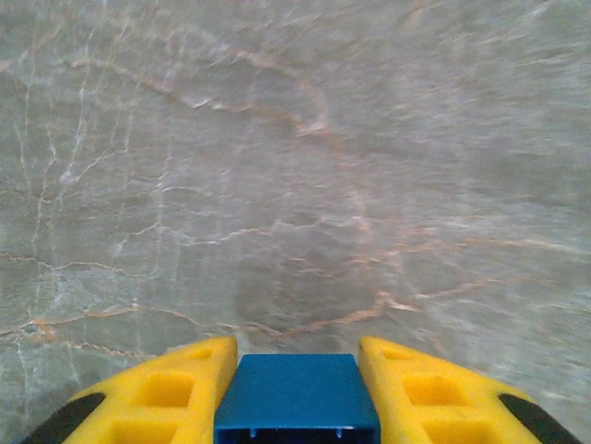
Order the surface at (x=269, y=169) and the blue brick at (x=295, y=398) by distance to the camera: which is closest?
the blue brick at (x=295, y=398)
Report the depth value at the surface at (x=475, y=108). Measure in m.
~0.130 meters
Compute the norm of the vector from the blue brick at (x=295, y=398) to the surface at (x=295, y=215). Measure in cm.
~6.8 centimeters
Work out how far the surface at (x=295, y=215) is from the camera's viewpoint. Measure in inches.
~5.1 inches
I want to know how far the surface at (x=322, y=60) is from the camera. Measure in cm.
~13.3 centimeters
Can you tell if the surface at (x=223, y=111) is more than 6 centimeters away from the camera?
yes
